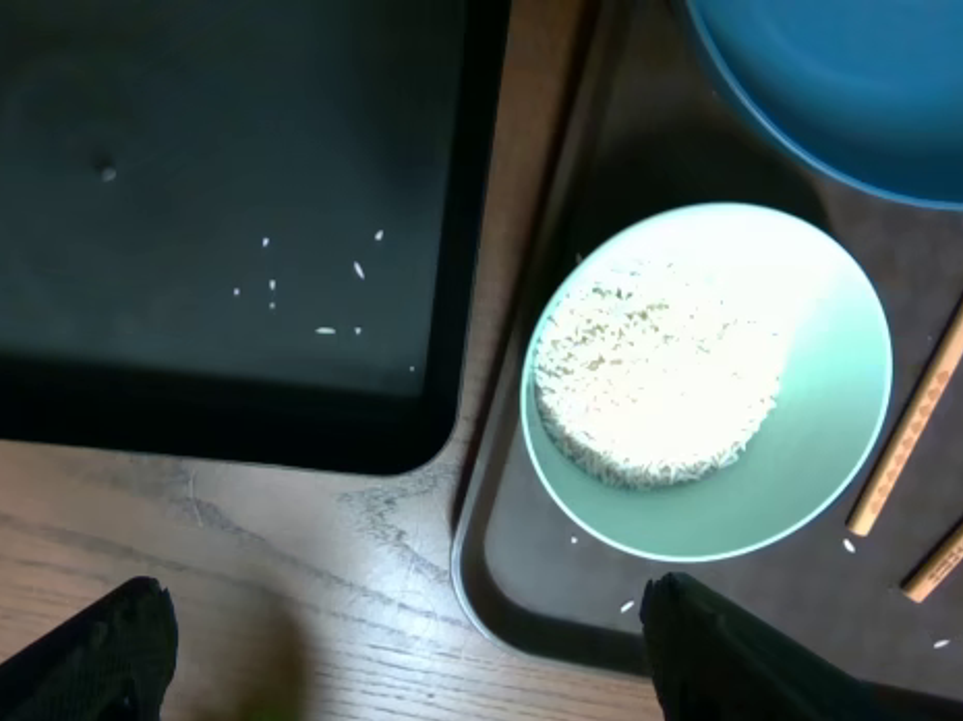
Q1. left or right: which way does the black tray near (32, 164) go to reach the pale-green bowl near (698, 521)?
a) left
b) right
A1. b

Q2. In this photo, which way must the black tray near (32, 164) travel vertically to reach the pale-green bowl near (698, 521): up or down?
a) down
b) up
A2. a

